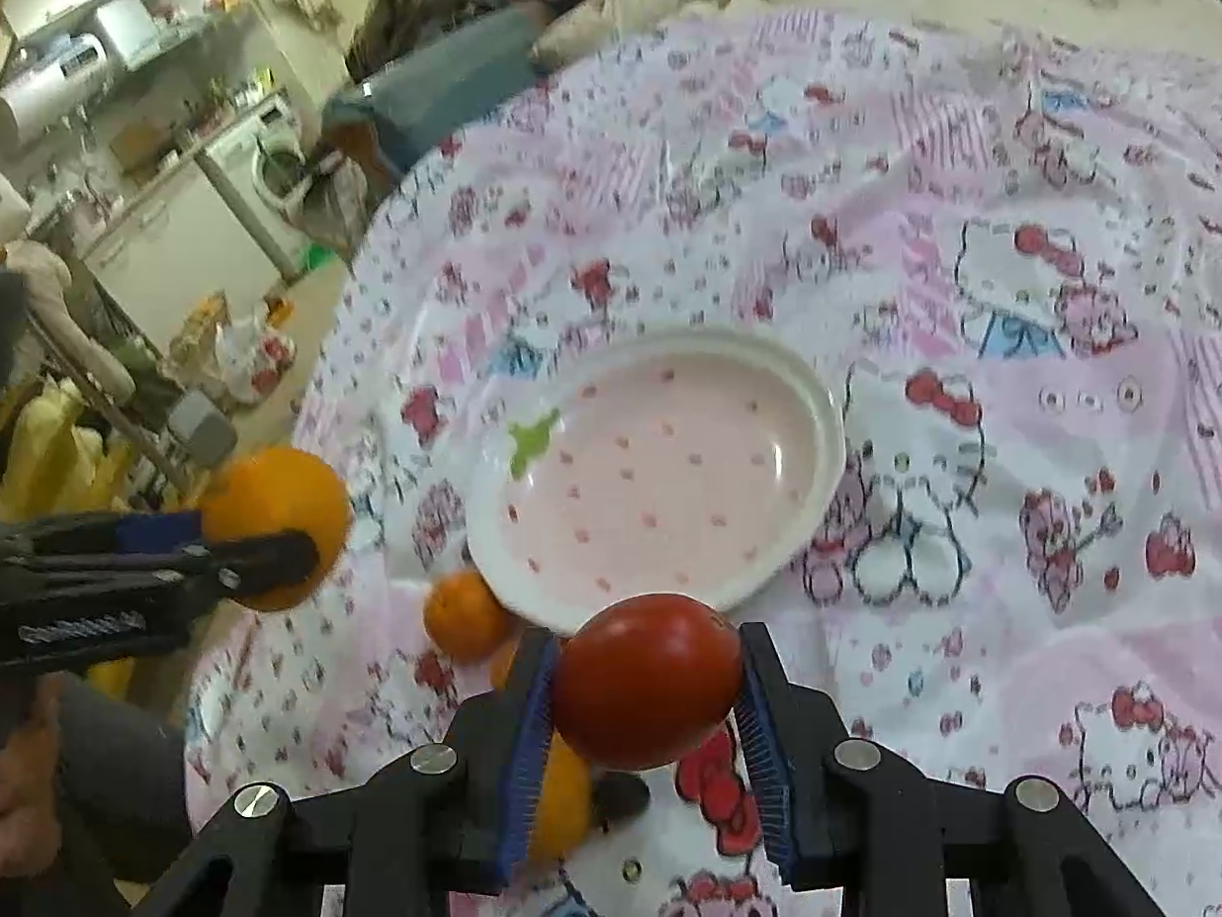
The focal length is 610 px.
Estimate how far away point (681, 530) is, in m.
0.303
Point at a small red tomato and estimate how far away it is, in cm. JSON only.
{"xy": [650, 677], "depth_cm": 9.6}
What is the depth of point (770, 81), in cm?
53.2
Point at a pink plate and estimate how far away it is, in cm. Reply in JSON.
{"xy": [682, 462], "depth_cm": 33.1}
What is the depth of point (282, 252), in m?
2.242
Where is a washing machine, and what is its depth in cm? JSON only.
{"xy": [254, 163], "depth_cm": 200.2}
